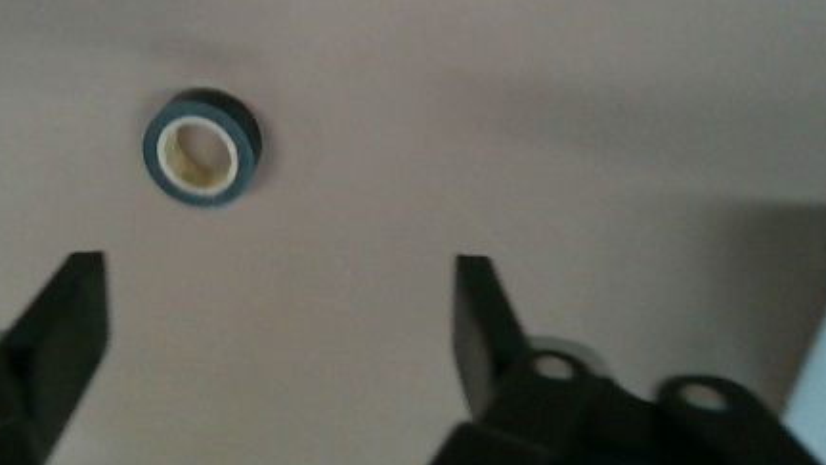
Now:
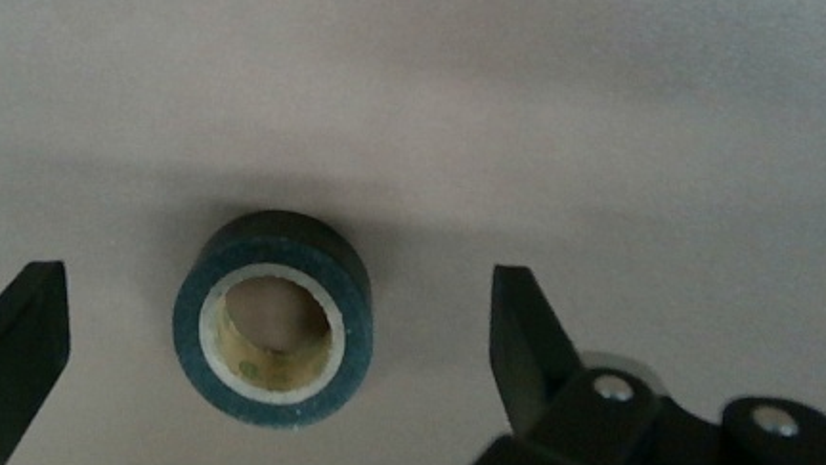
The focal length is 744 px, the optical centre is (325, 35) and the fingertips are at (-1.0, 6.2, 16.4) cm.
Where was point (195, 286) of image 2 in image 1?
[155, 125]
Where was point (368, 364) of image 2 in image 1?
[250, 175]
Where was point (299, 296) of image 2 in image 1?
[218, 136]
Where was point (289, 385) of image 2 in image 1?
[208, 185]
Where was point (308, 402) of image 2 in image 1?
[219, 195]
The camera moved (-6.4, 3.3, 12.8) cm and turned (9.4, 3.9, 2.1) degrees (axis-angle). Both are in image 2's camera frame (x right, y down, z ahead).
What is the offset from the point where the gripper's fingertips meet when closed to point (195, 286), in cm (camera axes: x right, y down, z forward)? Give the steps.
In image 1: (155, 125)
Lens distortion: small
With the camera's turn undone = (155, 125) rotated by (-9.4, -3.9, -2.1) degrees = (100, 263)
Disparity in x = 100 − 195 = -95 px
Pixels from centre = 100 − 325 = -225 px
Depth = (focal length × move right − pixels from centre × move ahead) ÷ disparity = (744 × (-6.4) − (-225) × 12.8) ÷ (-95) = (-4761.6 − (-2880)) ÷ (-95) = -1881.6 ÷ (-95) = 19.8 cm
Right of the camera = (x − centre x) × depth ÷ focal length = (195 − 325) × 19.8 ÷ 744 = -3.5 cm
Down from the camera = (y − centre y) × depth ÷ focal length = (286 − 35) × 19.8 ÷ 744 = 6.7 cm
From the fingertips = (right, down, depth) − fingertips = (-3.5, 6.7, 19.8) − (-1.0, 6.2, 16.4) = (-2.5, 0.5, 3.4) cm
Between the fingers? no
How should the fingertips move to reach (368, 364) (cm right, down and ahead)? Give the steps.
In image 1: (250, 175)
Lens distortion: small
With the camera's turn undone = (250, 175) rotated by (-9.4, -3.9, -2.1) degrees = (201, 312)
Disparity in x = 201 − 368 = -167 px
Pixels from centre = 201 − 325 = -124 px
Depth = (focal length × move right − pixels from centre × move ahead) ÷ disparity = (744 × (-6.4) − (-124) × 12.8) ÷ (-167) = (-4761.6 − (-1587.2)) ÷ (-167) = -3174.4 ÷ (-167) = 19.0 cm
Right of the camera = (x − centre x) × depth ÷ focal length = (368 − 325) × 19.0 ÷ 744 = 1.1 cm
Down from the camera = (y − centre y) × depth ÷ focal length = (364 − 35) × 19.0 ÷ 744 = 8.4 cm
From the fingertips = (right, down, depth) − fingertips = (1.1, 8.4, 19.0) − (-1.0, 6.2, 16.4) = (2.1, 2.2, 2.6) cm
Between the fingers? no
